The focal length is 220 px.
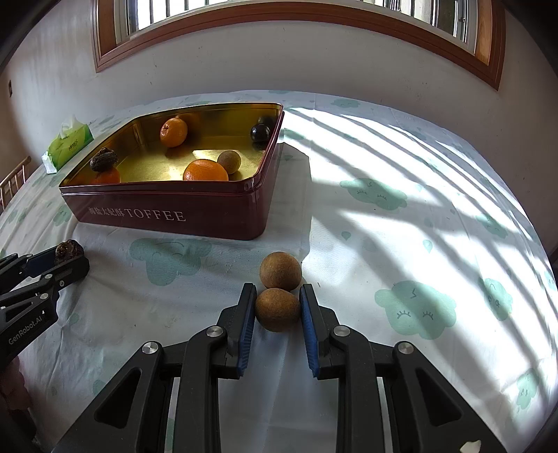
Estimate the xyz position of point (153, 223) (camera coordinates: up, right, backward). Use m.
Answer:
(0.010, -0.101, -0.154)

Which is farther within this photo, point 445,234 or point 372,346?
point 445,234

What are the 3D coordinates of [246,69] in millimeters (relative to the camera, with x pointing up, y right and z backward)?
(504, -95, -499)

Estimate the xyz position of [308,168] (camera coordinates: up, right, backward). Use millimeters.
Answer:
(72, 33, -218)

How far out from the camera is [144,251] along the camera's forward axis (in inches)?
5.80

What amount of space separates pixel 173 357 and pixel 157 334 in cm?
5.7

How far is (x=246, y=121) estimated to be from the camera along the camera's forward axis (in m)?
0.251

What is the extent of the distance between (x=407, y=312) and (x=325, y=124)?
0.989 feet

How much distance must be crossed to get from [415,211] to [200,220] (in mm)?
195

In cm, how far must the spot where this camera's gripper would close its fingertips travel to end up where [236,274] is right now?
3.1

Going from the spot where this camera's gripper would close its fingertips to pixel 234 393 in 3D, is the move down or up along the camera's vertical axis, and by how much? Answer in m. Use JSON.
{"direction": "down", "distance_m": 0.046}

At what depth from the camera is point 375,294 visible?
0.127 meters

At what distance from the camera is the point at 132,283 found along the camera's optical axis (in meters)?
0.129

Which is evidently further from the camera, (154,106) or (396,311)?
(154,106)

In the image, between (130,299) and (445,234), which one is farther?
(445,234)

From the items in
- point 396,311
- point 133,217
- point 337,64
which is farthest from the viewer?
point 337,64

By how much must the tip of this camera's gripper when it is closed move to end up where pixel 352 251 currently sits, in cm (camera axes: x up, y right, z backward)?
(2.6, 5.3, -2.1)

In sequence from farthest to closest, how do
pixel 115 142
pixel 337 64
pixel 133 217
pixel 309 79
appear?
pixel 309 79, pixel 337 64, pixel 115 142, pixel 133 217

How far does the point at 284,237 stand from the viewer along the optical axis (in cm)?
15.7

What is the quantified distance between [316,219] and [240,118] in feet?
0.591

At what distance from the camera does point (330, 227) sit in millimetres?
164

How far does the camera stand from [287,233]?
160mm

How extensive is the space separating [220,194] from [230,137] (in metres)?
0.181

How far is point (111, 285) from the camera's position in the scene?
0.126 m

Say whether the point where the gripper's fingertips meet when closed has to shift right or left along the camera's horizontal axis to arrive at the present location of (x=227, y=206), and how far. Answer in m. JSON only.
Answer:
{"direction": "left", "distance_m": 0.033}

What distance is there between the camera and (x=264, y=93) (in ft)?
1.386

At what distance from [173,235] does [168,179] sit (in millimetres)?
87
